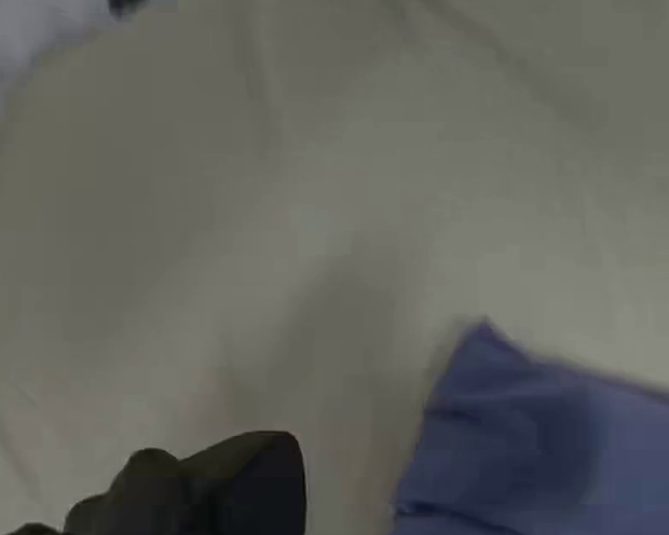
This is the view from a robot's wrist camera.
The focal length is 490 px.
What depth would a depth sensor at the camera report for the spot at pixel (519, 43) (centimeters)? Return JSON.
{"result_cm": 43.0}

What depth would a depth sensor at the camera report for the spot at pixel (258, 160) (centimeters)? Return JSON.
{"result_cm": 31.9}

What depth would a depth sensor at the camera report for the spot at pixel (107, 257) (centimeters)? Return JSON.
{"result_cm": 27.8}

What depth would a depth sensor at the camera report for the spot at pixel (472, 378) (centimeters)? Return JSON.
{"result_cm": 23.6}

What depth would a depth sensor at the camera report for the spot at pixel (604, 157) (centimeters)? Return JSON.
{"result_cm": 33.3}

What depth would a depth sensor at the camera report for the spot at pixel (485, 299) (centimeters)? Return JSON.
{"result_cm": 26.1}

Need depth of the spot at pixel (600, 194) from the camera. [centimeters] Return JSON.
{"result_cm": 30.9}

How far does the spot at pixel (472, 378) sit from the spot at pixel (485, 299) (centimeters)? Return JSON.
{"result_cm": 4.9}

